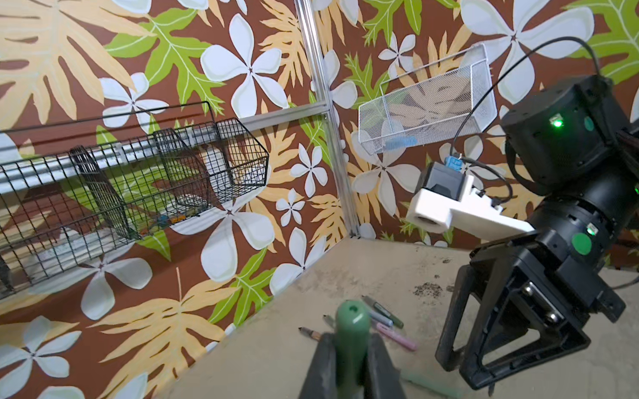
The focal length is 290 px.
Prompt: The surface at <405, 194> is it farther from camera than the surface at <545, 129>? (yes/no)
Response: yes

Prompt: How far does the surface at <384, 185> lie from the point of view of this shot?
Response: 84.0 cm

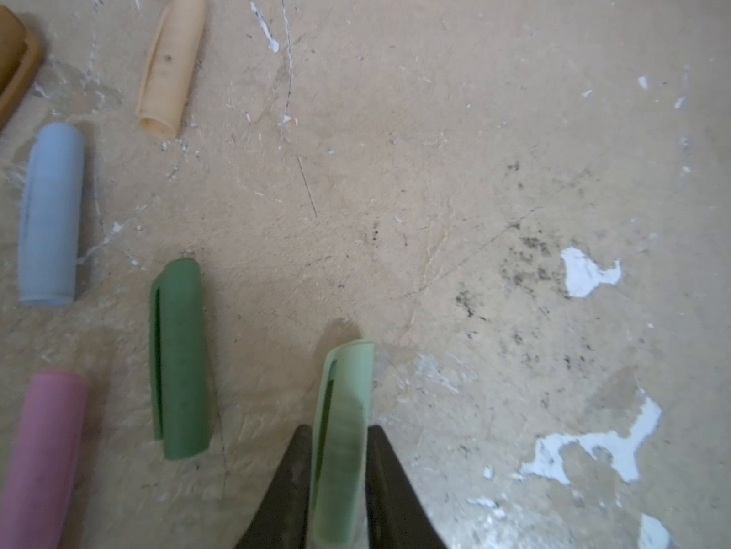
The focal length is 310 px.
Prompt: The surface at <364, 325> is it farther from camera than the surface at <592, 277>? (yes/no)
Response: no

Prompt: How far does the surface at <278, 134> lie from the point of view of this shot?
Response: 12.4 cm

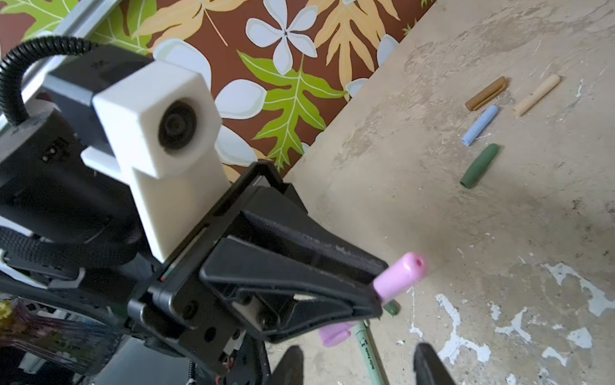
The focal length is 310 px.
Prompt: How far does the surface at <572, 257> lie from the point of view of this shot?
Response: 22.8 cm

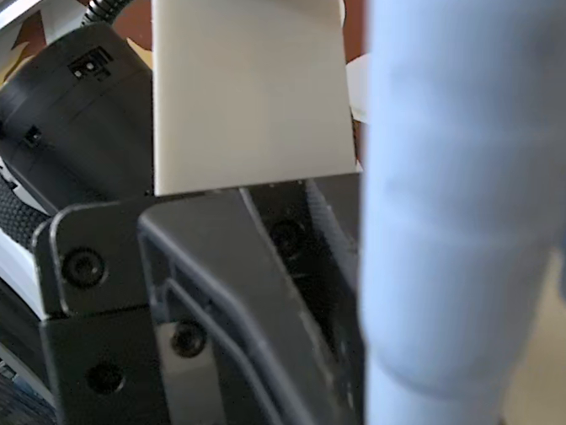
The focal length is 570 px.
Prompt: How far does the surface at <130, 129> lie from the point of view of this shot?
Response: 20.5 cm

